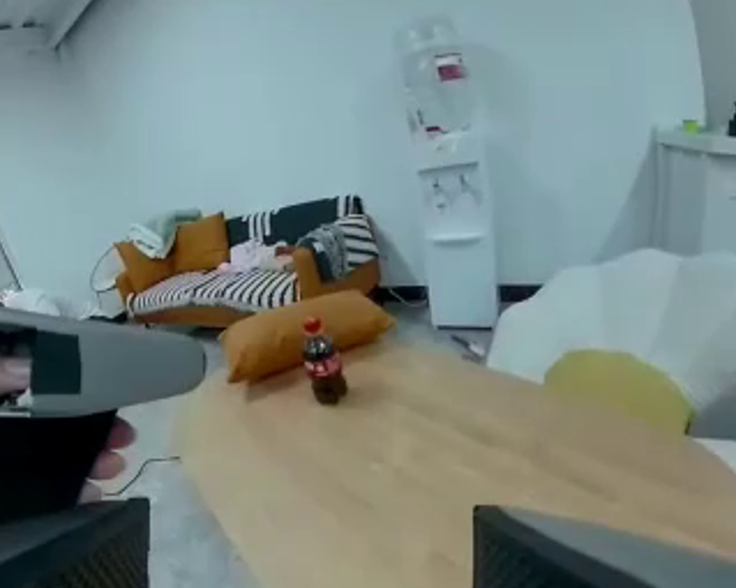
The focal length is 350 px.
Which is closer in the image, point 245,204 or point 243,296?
point 243,296

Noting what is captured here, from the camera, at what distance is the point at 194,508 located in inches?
33.70

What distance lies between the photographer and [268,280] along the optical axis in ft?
5.24

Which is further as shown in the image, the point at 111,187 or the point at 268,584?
the point at 111,187

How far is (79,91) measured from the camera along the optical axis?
7.288 feet

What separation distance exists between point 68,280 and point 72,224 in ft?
1.58

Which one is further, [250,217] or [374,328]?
[250,217]

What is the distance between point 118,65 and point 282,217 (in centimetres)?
183.4

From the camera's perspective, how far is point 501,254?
1708 millimetres

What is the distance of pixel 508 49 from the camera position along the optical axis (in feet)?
4.38

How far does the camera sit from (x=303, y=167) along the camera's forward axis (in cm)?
190.1

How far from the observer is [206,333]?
201.0 centimetres

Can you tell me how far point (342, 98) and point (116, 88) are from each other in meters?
1.90

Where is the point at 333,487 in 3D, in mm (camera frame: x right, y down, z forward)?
(-40, 256, 417)

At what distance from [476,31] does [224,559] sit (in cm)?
210.5

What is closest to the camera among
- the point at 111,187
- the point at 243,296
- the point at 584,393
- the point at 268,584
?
the point at 268,584

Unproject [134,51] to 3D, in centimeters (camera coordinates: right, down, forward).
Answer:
(-154.7, -178.7, 190.6)

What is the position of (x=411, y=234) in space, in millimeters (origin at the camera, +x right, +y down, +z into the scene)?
(231, -314, 1848)

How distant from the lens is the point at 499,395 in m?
0.53

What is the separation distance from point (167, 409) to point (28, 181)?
2372 millimetres

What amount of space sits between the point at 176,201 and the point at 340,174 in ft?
4.44

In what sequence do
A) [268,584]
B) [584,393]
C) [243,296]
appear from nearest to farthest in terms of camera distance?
[268,584] → [584,393] → [243,296]

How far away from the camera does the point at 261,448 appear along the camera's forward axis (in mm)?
504
